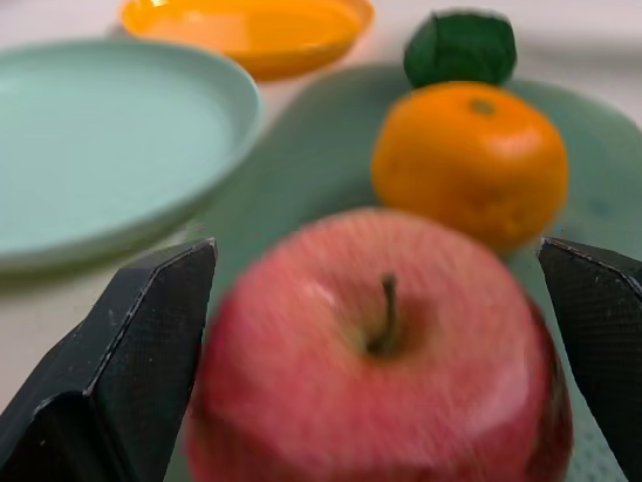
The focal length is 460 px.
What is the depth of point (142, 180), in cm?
21.9
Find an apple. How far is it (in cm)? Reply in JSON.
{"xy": [378, 388], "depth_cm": 7.1}
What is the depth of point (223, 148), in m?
0.24
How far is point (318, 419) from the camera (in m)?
0.07
